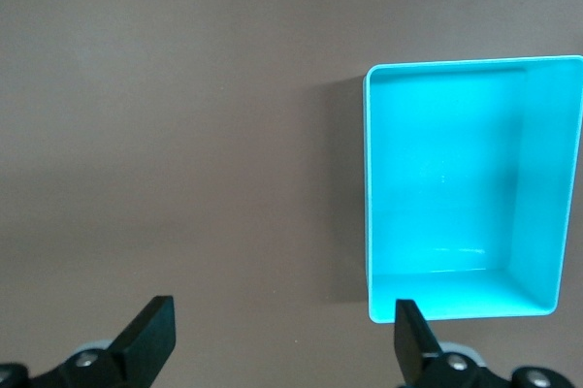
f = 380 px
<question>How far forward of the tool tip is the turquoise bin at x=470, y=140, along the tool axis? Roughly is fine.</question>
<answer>Estimated 37 centimetres.</answer>
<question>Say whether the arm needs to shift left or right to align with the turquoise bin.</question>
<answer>Confirmed: right.</answer>
